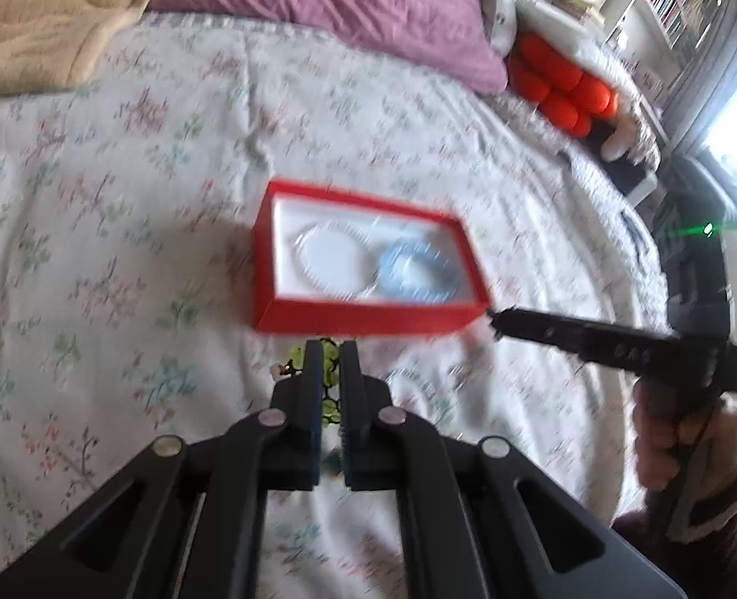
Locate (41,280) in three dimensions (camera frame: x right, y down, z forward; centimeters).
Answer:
(-22.6, -0.6, 15.3)

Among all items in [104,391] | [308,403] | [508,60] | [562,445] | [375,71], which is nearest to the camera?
[308,403]

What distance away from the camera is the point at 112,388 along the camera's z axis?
0.156 m

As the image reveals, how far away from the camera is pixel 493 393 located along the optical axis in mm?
287

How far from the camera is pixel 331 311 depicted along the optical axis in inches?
8.14

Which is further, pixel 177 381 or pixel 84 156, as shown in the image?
pixel 84 156

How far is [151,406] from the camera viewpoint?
6.43 inches

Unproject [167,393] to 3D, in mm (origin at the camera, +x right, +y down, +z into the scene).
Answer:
(-118, 60, 171)

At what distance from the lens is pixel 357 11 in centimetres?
44.4

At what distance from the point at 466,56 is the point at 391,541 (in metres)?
0.836

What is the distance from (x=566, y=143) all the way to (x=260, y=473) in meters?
0.990

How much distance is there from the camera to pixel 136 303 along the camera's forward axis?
18.2cm

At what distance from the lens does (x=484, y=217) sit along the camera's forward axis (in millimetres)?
410

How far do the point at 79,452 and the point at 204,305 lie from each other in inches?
5.18

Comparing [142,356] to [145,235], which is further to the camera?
[145,235]

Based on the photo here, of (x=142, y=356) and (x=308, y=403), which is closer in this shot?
(x=308, y=403)

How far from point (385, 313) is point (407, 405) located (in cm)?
7.7

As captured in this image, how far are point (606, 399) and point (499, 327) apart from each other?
11.89 inches

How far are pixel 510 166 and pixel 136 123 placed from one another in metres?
0.531

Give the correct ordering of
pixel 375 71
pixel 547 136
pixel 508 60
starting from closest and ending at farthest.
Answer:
pixel 375 71, pixel 547 136, pixel 508 60

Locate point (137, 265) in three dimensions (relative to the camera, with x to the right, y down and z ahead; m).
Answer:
(-0.159, -0.021, 0.194)

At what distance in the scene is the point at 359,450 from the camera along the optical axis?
7.5 centimetres

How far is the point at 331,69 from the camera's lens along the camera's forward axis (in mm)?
359
